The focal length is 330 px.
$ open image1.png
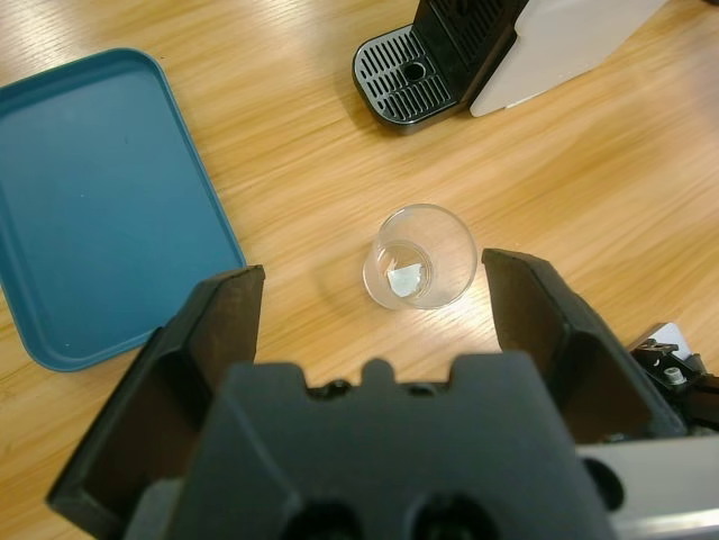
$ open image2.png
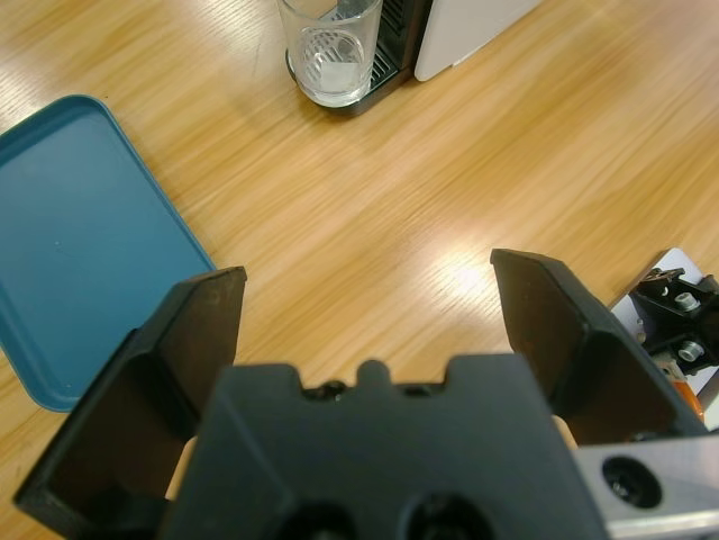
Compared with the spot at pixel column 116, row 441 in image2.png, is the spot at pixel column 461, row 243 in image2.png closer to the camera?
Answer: No
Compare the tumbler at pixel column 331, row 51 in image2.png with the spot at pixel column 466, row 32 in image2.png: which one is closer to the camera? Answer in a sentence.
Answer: The tumbler at pixel column 331, row 51 in image2.png is nearer.
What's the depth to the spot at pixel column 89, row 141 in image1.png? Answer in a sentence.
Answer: I'd say 27.2 cm.
